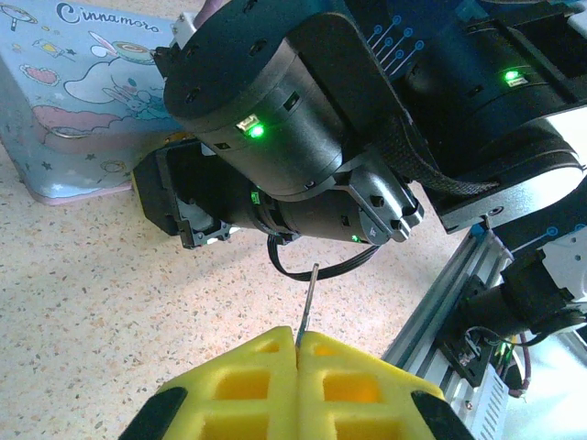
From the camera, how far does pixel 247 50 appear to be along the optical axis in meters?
0.112

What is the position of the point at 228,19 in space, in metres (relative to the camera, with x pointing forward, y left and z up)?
(0.129, 0.023, 0.073)

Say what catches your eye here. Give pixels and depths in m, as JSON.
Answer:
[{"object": "tin", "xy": [73, 101], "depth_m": 0.219}]

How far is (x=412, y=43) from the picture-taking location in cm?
72.5

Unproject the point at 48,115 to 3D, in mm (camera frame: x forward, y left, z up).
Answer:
(203, 141, 60)

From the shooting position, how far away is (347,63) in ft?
0.362

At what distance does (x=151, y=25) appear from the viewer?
30.8cm

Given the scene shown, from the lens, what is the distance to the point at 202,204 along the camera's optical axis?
22.3cm

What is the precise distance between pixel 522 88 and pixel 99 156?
23.0 cm

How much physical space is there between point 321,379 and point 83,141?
208mm

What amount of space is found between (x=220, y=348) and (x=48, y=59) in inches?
8.94

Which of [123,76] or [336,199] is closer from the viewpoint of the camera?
[336,199]

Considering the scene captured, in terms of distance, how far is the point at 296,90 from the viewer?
112 mm

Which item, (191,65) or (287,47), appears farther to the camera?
(191,65)

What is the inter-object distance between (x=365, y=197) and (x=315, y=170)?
0.105 feet

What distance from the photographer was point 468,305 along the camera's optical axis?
0.468 meters

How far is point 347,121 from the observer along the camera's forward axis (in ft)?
0.428

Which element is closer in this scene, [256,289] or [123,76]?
[123,76]
